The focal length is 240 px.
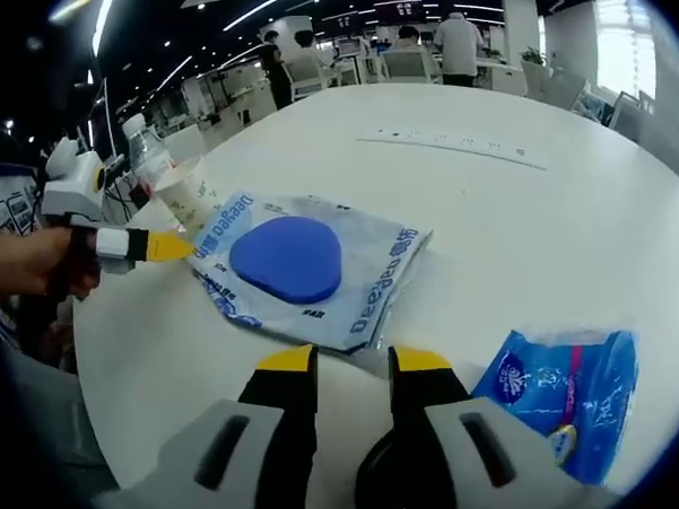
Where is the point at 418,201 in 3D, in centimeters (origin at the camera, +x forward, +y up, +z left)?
(21.9, 5.1, -7.6)

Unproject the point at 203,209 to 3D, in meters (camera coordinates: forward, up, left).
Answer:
(0.232, 0.049, 0.151)

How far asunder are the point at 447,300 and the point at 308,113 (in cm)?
60.7

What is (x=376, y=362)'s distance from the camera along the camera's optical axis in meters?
0.13

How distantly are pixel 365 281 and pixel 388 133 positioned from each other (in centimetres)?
29.7

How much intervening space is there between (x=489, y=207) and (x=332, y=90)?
0.86 meters

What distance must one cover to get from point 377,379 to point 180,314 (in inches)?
7.32

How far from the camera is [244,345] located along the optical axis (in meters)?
0.15

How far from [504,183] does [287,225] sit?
0.777ft

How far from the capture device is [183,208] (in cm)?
21.7

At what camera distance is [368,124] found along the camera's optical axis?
1.309 ft

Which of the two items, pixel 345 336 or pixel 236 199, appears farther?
pixel 236 199

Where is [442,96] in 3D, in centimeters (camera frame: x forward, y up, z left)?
(49.8, 42.8, -27.3)

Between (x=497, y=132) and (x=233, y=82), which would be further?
(x=233, y=82)

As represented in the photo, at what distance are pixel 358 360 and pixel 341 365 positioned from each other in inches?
0.42

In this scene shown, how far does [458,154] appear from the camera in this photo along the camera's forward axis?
27.1 cm

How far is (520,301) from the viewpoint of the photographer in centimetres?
12.8

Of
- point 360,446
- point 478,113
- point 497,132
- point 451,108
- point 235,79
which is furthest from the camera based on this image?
point 235,79

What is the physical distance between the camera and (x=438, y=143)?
11.74 inches

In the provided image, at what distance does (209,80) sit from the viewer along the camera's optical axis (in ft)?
13.66

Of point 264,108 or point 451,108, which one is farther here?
point 264,108

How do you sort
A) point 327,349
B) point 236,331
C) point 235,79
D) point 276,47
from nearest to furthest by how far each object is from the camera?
1. point 327,349
2. point 236,331
3. point 276,47
4. point 235,79

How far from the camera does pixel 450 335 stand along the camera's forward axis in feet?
0.42
